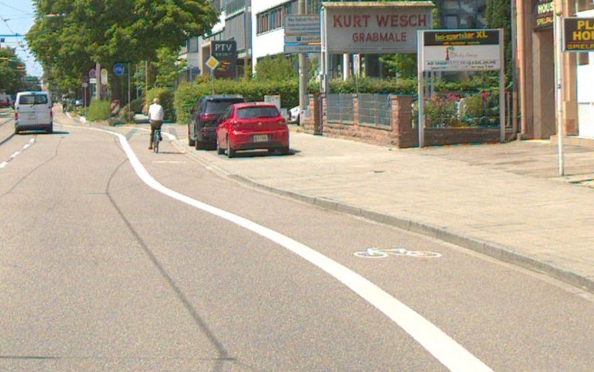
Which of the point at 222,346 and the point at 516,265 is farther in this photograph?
the point at 516,265

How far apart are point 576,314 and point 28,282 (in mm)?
4266

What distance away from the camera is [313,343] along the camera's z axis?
7855 millimetres

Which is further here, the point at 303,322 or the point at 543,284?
the point at 543,284

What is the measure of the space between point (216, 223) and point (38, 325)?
23.5ft

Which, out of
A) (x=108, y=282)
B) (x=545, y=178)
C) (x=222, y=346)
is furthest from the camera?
(x=545, y=178)

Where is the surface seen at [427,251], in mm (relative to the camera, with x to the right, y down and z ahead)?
(1290, 622, 12684)

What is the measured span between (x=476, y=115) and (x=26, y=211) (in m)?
18.9

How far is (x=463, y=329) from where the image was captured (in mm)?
8423

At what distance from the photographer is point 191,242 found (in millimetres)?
13207

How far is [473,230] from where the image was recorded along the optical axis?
13.8 m

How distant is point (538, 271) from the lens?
1130 cm

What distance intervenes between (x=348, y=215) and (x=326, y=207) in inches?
54.1

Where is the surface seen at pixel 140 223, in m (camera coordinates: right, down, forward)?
(-1.92, 0.44, 15.23)

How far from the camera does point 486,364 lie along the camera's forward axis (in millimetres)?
7309

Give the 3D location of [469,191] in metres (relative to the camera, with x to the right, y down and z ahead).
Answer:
(2.47, 0.07, 18.36)

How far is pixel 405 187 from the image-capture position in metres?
19.6

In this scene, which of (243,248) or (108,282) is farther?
(243,248)

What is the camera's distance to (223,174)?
2566cm

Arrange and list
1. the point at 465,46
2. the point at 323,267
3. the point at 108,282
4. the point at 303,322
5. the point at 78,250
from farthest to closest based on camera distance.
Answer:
the point at 465,46 → the point at 78,250 → the point at 323,267 → the point at 108,282 → the point at 303,322

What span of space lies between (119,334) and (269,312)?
1321mm

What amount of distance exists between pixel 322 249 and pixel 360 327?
4347mm

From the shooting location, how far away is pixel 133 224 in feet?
49.5
